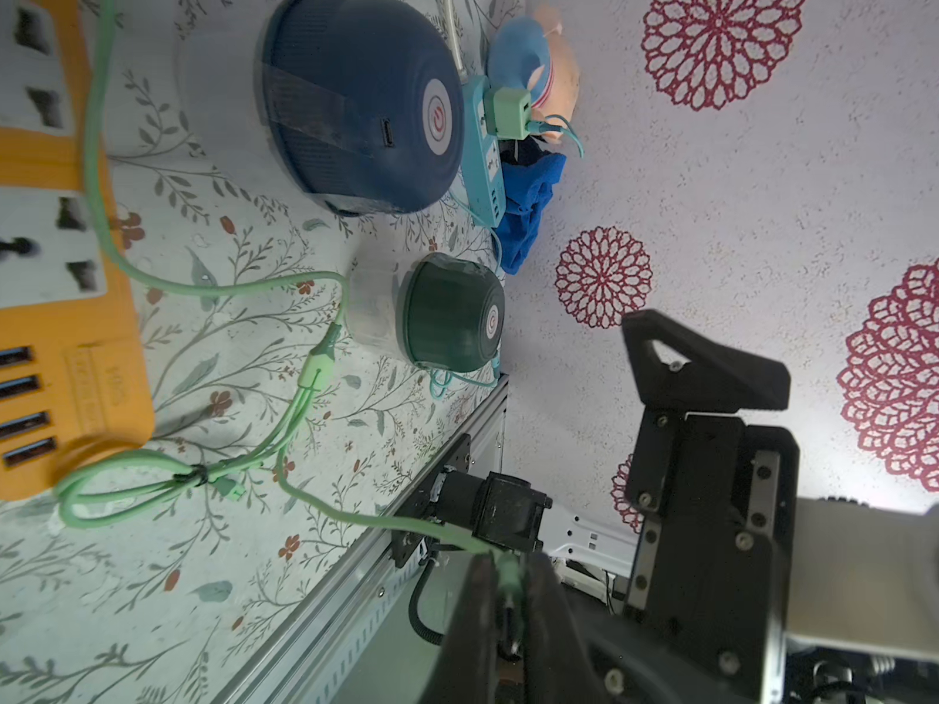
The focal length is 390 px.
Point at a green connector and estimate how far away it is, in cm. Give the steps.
Position in the image: (505, 101)
Edges: (485, 113), (530, 113)
Apparent span = 530 - 485 = 45 px
Real span ≈ 4.8 cm
Depth = focal length · real span / apparent span = 390 · 4.8 / 45 = 41.6 cm
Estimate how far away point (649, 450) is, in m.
0.166
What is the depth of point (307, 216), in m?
0.255
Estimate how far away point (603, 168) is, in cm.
65.8
